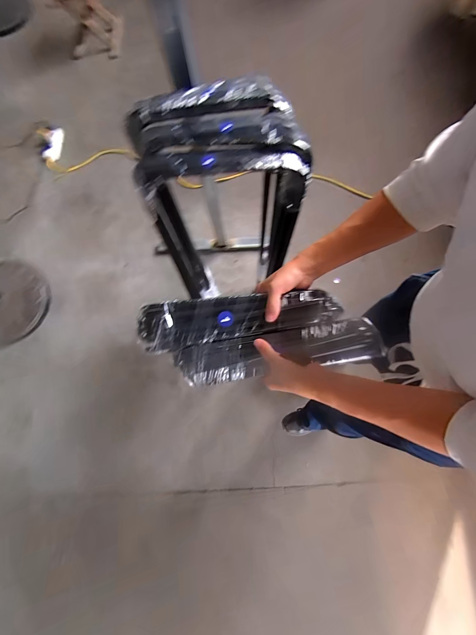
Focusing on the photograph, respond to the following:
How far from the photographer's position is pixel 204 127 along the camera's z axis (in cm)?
51.7

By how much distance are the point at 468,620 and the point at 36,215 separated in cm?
262.6

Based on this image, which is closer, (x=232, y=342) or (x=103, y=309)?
(x=232, y=342)

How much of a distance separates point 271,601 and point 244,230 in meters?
1.622

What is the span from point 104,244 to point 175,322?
121.3cm

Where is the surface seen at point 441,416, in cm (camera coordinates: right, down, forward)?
(23.4, 11.4, 30.9)

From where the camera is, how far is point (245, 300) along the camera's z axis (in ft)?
1.435

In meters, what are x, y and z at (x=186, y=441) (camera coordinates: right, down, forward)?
(-0.240, 0.571, 1.246)

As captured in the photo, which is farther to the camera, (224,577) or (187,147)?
(224,577)

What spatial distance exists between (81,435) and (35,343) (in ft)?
1.515

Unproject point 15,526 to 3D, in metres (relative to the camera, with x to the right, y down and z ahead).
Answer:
(-1.038, 0.977, 1.258)

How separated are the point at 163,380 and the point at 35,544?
0.961m

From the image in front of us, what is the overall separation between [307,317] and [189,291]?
0.698 m

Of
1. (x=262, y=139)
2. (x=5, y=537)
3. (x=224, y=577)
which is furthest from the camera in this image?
(x=5, y=537)

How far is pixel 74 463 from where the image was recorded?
1134mm

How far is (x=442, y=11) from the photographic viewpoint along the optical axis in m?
1.540

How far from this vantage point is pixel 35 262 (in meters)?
1.387

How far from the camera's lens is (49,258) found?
1407 millimetres

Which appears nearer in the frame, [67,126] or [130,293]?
[130,293]

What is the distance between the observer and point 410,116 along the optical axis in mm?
1838

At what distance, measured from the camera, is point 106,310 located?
1325 millimetres

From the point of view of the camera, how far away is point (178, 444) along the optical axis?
4.068 feet

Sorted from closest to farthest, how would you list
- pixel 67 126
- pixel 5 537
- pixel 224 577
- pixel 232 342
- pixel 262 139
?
pixel 232 342 → pixel 262 139 → pixel 224 577 → pixel 5 537 → pixel 67 126
